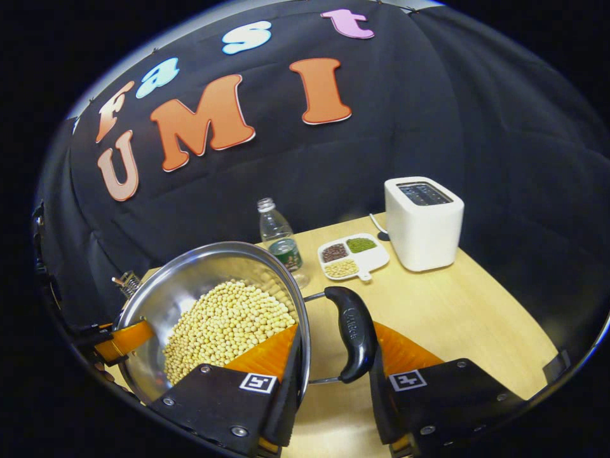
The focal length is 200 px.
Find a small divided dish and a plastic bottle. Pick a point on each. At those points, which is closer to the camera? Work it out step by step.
Small divided dish: pixel (372, 258), depth ~ 44.7 cm
Plastic bottle: pixel (276, 229), depth ~ 35.8 cm
Depths: 35.8 < 44.7
Answer: plastic bottle
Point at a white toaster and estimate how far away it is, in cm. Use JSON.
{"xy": [422, 207], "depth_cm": 32.3}
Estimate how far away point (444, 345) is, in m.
0.228
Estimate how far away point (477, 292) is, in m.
0.296
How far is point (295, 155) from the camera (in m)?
0.607
